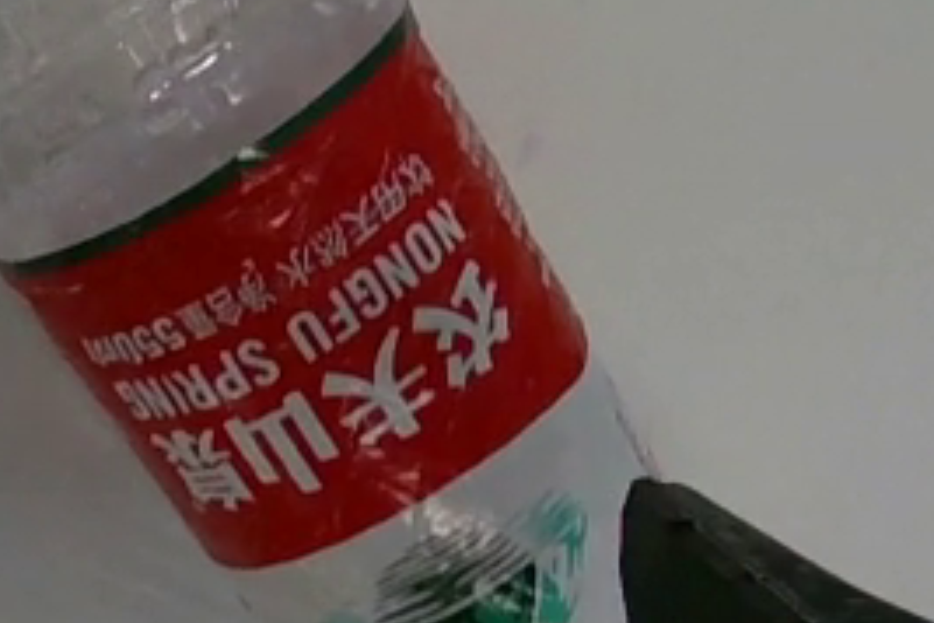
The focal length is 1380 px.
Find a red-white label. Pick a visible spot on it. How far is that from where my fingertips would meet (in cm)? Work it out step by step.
Where the fingertips would meet: pixel (241, 502), depth ≈ 14.9 cm
Red-white label: pixel (334, 327), depth ≈ 15.7 cm
Forward = object depth - fingertip depth = 15.7 - 14.9 = 0.8 cm
Right of the fingertips ≈ 1.0 cm
Down from the fingertips ≈ -1.9 cm
Distance = sqrt(forward^2 + right^2 + down^2) = sqrt(0.8^2 + 1.0^2 + (-1.9)^2) = 2.3 cm
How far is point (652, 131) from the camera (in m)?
0.237
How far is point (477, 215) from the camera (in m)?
0.165
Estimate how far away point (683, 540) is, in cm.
12.6
